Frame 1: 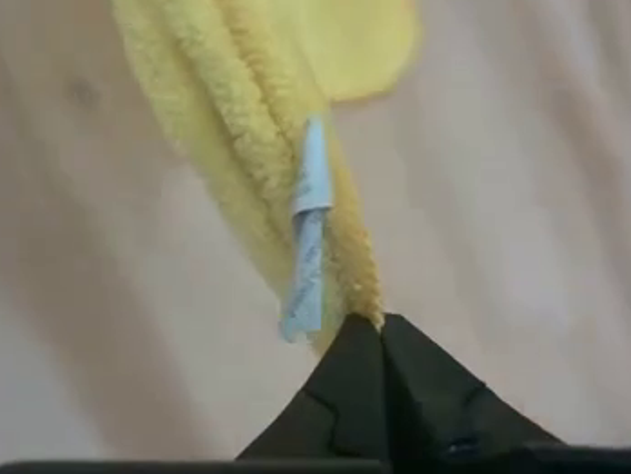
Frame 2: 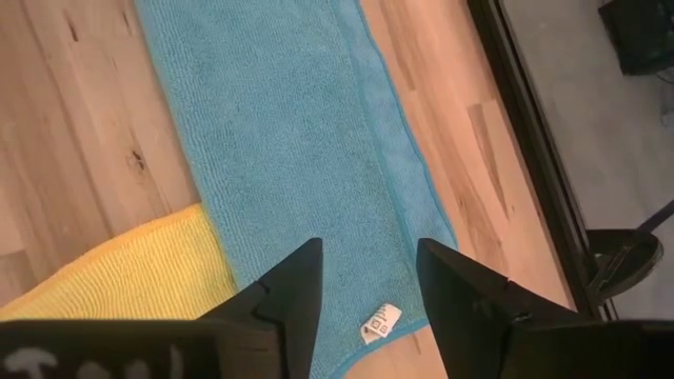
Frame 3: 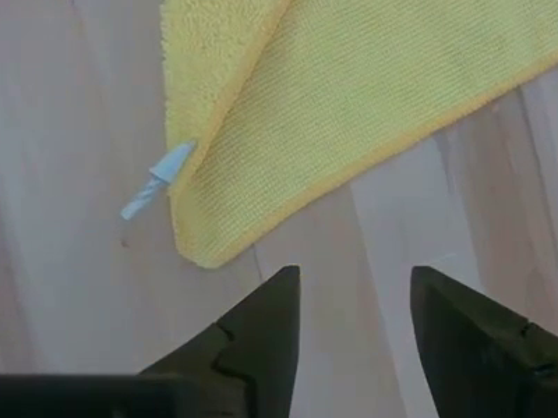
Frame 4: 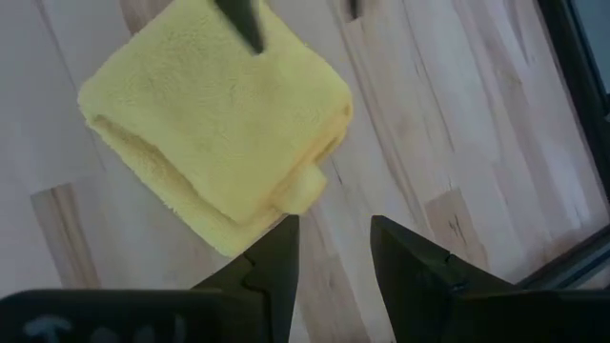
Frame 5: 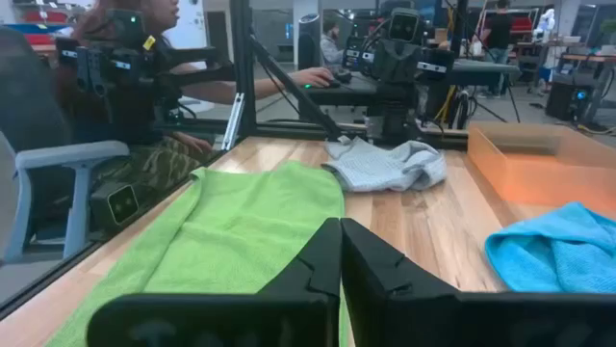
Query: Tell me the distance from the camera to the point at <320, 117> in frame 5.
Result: 73.8 cm
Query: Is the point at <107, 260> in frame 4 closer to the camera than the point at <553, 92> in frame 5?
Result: yep
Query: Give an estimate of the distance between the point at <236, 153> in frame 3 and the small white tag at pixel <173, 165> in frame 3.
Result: 2.5 cm
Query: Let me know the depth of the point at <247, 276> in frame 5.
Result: 33.1 cm
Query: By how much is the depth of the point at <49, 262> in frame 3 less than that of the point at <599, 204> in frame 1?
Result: 13.0 cm
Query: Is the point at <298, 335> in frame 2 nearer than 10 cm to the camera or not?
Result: yep
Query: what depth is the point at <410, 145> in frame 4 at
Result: 27.0 cm
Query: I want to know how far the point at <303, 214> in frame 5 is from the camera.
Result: 44.6 cm
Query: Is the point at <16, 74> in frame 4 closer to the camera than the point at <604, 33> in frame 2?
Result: yep
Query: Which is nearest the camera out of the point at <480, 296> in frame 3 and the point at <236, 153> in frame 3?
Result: the point at <480, 296> in frame 3
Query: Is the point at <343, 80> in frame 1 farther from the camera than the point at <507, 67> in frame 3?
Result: yep
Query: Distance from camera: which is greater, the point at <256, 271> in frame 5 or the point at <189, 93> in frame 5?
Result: the point at <189, 93> in frame 5
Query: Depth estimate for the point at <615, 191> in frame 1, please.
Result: 32.1 cm
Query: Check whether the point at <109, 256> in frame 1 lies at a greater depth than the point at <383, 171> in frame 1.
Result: nope
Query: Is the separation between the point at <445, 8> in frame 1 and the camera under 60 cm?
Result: yep
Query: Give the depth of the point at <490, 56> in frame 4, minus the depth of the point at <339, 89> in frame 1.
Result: 4.2 cm
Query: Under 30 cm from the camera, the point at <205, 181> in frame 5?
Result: nope
